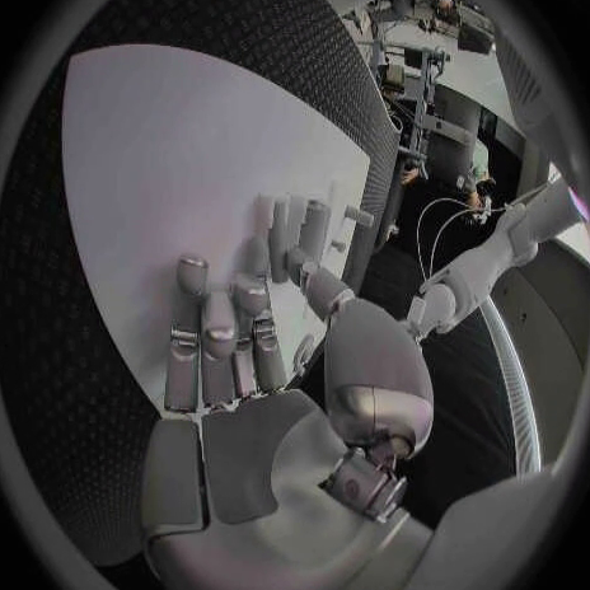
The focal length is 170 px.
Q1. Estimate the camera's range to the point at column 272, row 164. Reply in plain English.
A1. From the viewpoint of this photo, the point at column 272, row 164 is 11.0 centimeters away.

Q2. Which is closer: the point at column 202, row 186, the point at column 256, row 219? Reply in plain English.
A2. In the comparison between the point at column 202, row 186 and the point at column 256, row 219, the closer to the camera is the point at column 202, row 186.

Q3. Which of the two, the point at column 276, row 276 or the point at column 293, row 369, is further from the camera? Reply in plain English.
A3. From the camera's viewpoint, the farther of the point at column 276, row 276 and the point at column 293, row 369 is the point at column 293, row 369.

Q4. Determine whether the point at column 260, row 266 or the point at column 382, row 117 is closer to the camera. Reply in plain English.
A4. Between the point at column 260, row 266 and the point at column 382, row 117, the one more in the foreground is the point at column 260, row 266.

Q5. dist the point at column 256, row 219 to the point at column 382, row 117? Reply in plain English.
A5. The vector from the point at column 256, row 219 to the point at column 382, row 117 has a length of 37.0 centimeters.

